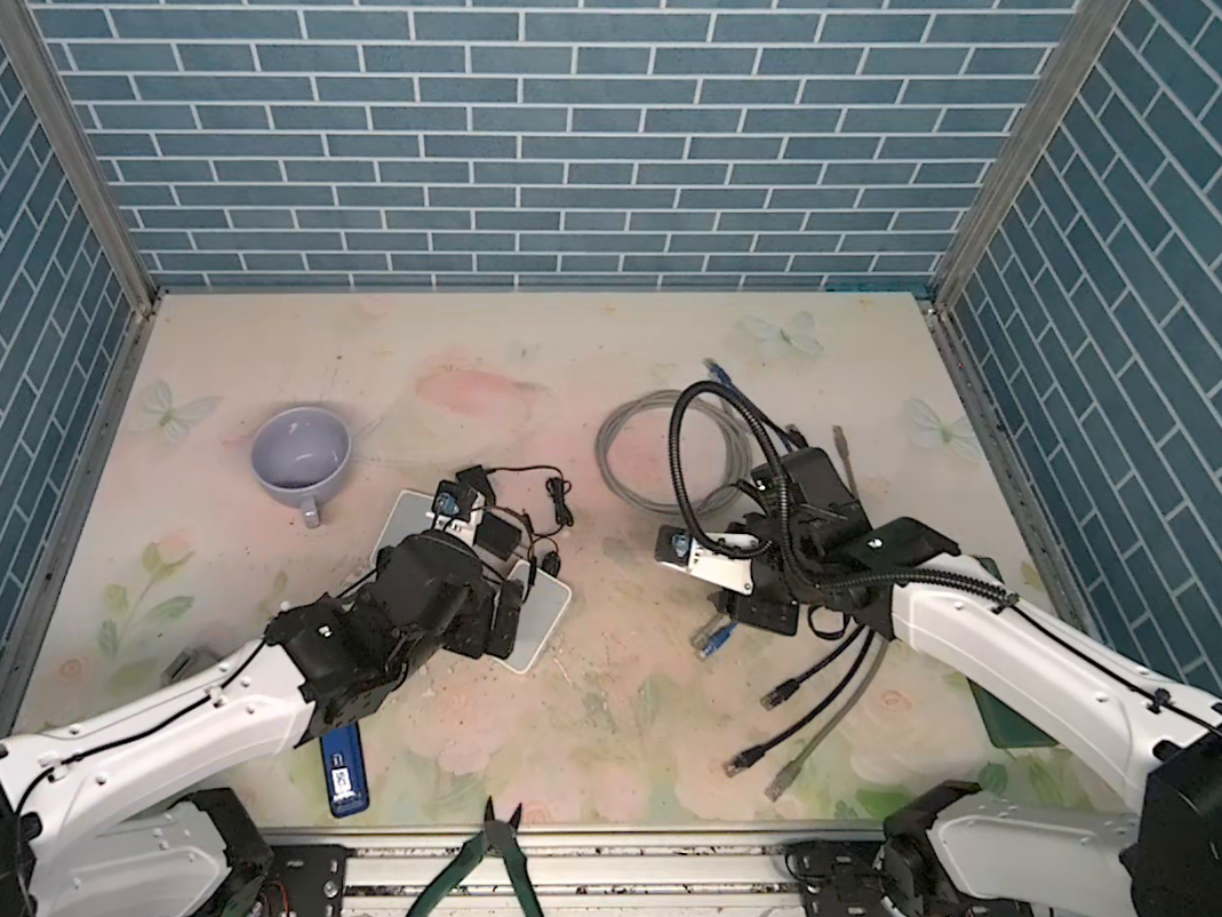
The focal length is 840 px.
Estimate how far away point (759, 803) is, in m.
0.807
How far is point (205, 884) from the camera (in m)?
0.618
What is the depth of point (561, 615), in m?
0.887
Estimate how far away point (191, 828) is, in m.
0.627
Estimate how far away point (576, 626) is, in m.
0.916
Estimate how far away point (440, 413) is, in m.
1.103
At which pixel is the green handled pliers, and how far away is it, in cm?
(496, 832), 78.0 cm
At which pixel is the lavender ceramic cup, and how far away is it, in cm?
(298, 453), 102.8 cm
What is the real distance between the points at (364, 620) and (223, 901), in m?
0.247
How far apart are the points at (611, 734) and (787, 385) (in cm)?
53.3
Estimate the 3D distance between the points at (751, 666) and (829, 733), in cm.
9.5
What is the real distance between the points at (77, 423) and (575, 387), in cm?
65.7
